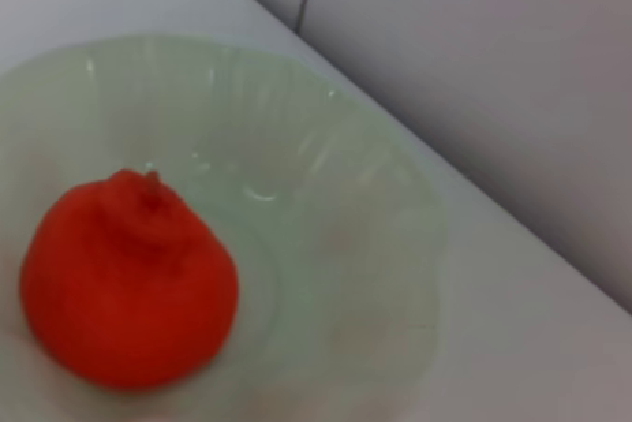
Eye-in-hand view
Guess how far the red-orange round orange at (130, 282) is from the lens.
approx. 30.6 centimetres
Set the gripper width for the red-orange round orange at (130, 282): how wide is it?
approx. 8.6 centimetres
